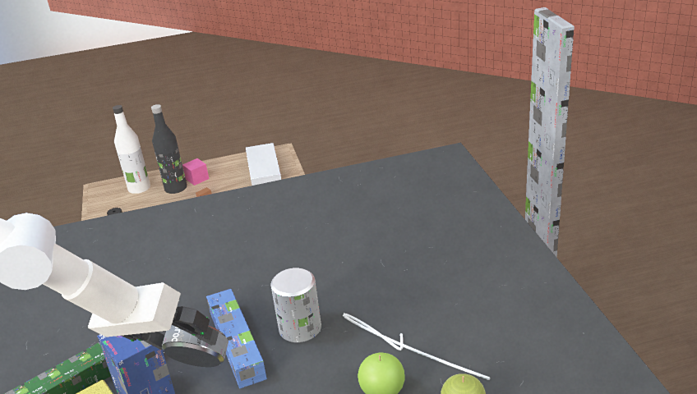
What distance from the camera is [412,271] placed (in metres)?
1.460

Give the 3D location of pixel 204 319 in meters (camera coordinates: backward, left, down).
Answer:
(-0.971, 0.181, 0.154)

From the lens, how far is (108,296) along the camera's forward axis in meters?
0.913

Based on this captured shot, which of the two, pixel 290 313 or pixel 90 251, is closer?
pixel 290 313

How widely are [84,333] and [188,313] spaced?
0.527m

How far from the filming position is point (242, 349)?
125.9cm

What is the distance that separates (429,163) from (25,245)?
1.108 m

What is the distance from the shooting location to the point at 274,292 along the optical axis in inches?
50.21

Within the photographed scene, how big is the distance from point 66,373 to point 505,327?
725mm

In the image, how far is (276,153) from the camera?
272.9 cm

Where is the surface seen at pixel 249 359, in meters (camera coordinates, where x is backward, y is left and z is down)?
(-1.238, 0.158, 0.259)

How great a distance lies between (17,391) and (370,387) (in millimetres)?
559

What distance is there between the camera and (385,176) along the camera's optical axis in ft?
5.767

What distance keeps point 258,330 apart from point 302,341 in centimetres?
9.0

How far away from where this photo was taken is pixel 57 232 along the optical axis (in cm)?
167.6

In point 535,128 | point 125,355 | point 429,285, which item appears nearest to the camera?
point 125,355

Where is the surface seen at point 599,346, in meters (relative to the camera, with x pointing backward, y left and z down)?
(-1.255, -0.406, 0.243)

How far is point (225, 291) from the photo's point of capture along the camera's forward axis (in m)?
1.387

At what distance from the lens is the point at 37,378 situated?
1.244 m

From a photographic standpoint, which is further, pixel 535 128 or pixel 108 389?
pixel 535 128

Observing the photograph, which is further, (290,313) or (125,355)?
(290,313)

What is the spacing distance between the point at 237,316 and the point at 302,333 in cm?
11.6

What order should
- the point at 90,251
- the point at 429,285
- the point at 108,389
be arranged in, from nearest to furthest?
1. the point at 108,389
2. the point at 429,285
3. the point at 90,251
